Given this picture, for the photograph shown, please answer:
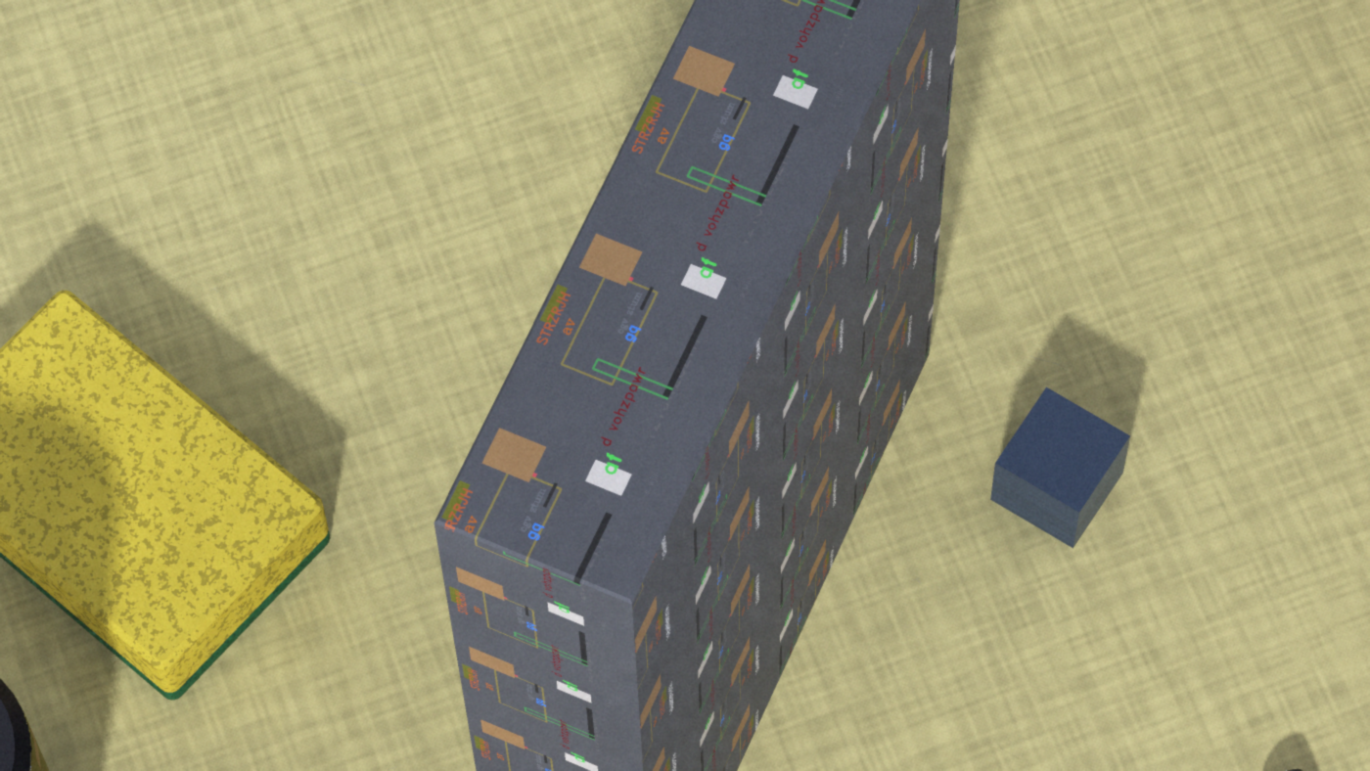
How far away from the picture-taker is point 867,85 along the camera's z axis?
1177 mm

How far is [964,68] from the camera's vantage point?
1507mm

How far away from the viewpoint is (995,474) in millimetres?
1427

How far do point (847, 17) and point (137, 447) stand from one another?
0.34 metres

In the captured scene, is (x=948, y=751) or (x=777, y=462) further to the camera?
(x=948, y=751)

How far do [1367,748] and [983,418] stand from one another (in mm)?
157

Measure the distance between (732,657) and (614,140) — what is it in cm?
24.4

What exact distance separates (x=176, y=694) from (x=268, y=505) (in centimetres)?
6.4

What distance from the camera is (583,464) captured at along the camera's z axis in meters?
1.14

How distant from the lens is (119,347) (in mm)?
1438

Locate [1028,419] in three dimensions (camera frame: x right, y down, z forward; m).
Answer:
(0.105, 0.010, 1.426)

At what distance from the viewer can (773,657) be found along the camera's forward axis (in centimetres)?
139.3

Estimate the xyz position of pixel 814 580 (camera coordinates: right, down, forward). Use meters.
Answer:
(0.039, 0.059, 1.415)

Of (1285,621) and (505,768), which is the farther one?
(1285,621)

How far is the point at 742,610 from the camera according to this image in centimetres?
129.7

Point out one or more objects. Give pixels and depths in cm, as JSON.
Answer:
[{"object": "sponge", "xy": [140, 499], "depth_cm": 141.8}]

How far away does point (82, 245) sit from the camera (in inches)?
58.51

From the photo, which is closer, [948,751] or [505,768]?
[505,768]
